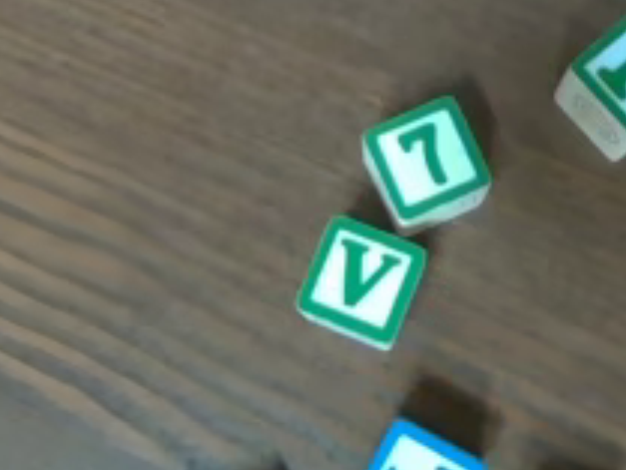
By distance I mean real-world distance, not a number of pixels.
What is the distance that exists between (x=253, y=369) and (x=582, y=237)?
0.369 ft

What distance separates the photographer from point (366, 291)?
279 mm

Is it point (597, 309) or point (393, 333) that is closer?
point (393, 333)

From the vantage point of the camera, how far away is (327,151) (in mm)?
318

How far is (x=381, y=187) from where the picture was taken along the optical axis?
0.287 meters

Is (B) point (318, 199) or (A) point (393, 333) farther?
(B) point (318, 199)

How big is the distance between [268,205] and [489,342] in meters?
0.083

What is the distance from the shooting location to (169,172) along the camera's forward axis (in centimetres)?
32.1

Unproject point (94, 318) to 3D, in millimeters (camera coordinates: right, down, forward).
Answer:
(-70, 27, 314)

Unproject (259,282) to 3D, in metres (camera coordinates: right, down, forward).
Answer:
(-0.017, 0.016, 0.312)

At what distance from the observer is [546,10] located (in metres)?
0.320

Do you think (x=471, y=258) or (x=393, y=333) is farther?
(x=471, y=258)

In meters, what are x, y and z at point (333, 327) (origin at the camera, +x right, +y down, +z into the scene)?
(0.007, 0.028, 0.292)

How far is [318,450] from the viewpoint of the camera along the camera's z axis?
301mm

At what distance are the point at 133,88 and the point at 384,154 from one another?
0.093 m

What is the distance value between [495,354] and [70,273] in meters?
0.138

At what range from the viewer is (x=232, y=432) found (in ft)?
0.999

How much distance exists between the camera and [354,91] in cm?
32.1

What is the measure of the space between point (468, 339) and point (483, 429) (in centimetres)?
2.8

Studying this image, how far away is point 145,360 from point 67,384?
0.026 meters

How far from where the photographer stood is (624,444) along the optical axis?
29.4 cm
